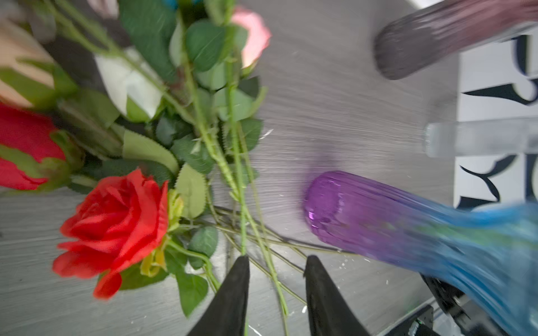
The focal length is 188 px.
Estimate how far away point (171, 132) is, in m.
0.182
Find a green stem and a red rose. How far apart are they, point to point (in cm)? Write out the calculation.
Green stem: at (280, 290), depth ≈ 27.8 cm
Red rose: at (116, 227), depth ≈ 11.4 cm
Difference across the image ≈ 17.6 cm
Depth difference = 27.8 - 11.4 = 16.4 cm
Straight-line distance = √(difference across the image² + depth difference²) = √(17.6² + 16.4²) = 24.1 cm
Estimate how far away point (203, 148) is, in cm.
19.3
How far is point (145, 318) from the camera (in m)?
0.198
